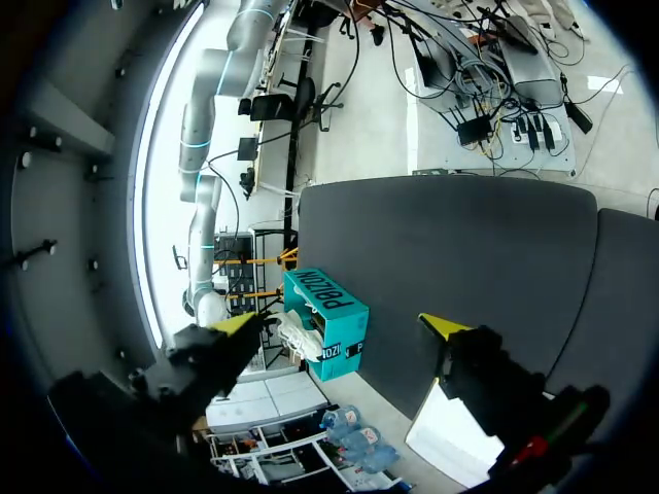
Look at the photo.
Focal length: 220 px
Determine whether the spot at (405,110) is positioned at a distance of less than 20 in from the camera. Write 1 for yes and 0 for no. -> 0
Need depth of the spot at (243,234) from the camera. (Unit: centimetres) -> 291.2 cm
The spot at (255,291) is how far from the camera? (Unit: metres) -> 2.940 m
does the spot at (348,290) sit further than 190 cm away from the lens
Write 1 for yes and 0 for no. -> 0
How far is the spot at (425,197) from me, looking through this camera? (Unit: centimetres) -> 47.2 cm
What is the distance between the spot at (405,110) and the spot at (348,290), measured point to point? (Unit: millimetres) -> 1454 mm
